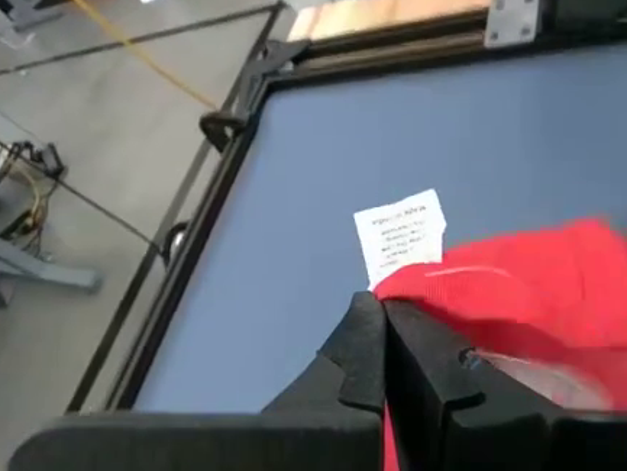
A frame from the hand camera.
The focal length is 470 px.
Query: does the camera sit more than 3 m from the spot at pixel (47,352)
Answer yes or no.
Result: No
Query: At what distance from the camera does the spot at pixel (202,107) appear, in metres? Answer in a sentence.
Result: By my estimate, the spot at pixel (202,107) is 2.39 m from the camera.
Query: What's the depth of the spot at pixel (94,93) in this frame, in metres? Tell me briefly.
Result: The depth of the spot at pixel (94,93) is 3.01 m.
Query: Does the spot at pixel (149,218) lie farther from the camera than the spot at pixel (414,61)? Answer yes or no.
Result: Yes
